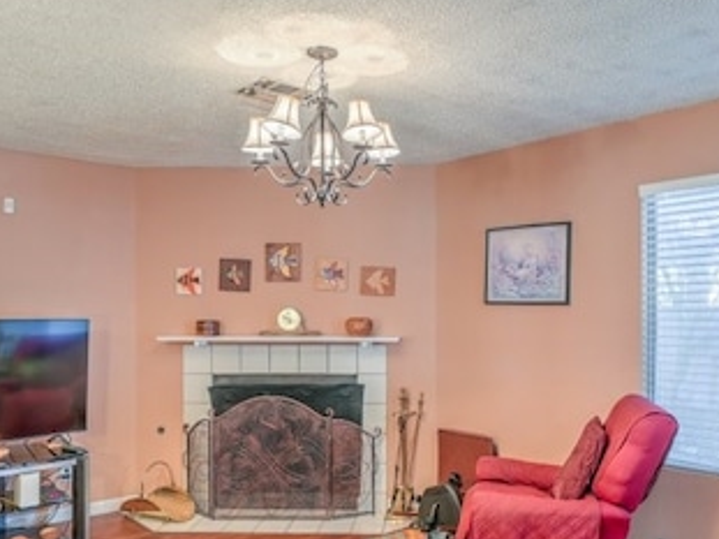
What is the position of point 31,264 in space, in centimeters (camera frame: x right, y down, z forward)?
(-211, -1, 481)

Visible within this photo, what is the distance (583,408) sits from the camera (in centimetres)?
412

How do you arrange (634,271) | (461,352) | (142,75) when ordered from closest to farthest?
(142,75) → (634,271) → (461,352)

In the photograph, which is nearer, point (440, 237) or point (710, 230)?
point (710, 230)

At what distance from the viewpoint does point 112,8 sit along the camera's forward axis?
8.64ft

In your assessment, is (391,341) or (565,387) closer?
(565,387)

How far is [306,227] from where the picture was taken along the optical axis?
5.19 m

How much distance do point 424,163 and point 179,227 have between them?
5.90 feet

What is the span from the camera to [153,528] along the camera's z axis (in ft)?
15.1

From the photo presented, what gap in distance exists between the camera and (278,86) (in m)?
3.10

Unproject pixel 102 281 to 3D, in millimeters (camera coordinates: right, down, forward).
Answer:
(-1761, 96, 5096)

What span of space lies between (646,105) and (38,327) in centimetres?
374

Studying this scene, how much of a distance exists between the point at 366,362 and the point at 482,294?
37.5 inches

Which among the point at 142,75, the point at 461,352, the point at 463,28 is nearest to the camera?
the point at 463,28

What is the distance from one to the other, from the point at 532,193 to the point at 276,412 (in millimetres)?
2254

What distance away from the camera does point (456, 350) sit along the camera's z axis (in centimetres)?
497

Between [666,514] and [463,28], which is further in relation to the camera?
[666,514]

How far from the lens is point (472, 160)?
4905mm

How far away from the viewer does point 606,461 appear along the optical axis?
10.7 ft

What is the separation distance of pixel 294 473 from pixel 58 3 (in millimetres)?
3286

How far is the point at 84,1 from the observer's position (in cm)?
258

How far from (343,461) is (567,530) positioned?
2.11 metres

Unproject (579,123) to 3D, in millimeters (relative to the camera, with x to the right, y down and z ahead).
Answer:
(1241, -808, 4051)
